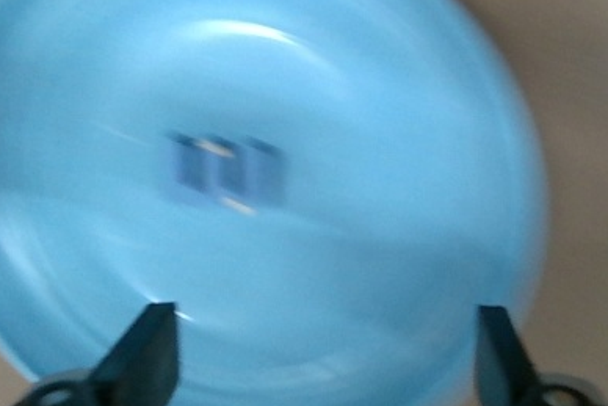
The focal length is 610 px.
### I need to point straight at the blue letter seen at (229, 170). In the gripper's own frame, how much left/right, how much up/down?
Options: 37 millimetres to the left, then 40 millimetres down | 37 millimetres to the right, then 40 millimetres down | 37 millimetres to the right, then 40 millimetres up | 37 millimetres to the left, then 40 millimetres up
37 millimetres to the left, then 40 millimetres up

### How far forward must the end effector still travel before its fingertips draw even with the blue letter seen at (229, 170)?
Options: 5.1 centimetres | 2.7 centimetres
5.1 centimetres

